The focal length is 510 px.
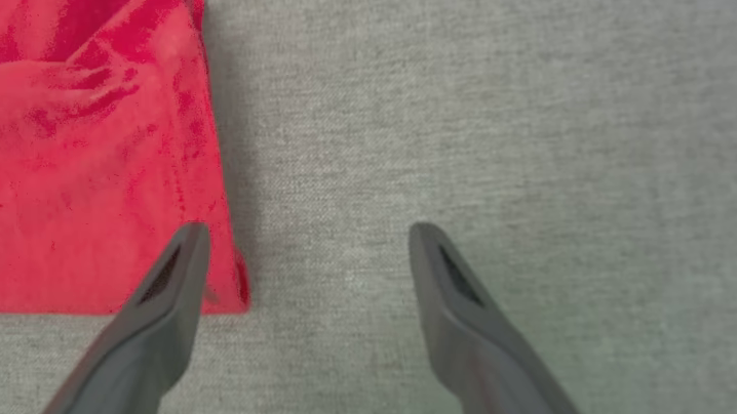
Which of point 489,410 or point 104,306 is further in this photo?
point 104,306

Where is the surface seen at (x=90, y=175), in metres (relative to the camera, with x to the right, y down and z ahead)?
(-0.079, -0.009, 0.133)

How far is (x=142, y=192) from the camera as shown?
0.425ft

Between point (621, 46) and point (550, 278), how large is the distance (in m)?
0.064

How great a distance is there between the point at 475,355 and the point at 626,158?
0.271ft

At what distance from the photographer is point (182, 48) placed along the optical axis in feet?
0.412

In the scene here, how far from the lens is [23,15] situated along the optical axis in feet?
0.458

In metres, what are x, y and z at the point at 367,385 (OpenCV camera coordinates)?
(0.000, 0.047, 0.133)

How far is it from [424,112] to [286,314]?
6.7cm

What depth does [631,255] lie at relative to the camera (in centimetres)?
13.3

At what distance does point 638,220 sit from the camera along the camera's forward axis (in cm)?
13.4

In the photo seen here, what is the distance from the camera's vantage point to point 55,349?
0.140 meters

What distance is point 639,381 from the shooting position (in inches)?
5.11

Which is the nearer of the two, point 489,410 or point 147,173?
point 489,410

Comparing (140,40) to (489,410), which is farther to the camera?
(140,40)

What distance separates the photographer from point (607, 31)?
0.141 meters

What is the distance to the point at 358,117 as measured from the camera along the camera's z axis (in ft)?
0.463

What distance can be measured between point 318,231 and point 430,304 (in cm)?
5.4

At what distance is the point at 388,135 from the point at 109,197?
80 millimetres

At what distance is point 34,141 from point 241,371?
0.300 feet

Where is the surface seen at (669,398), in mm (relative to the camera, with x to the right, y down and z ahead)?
(72, 46, 129)
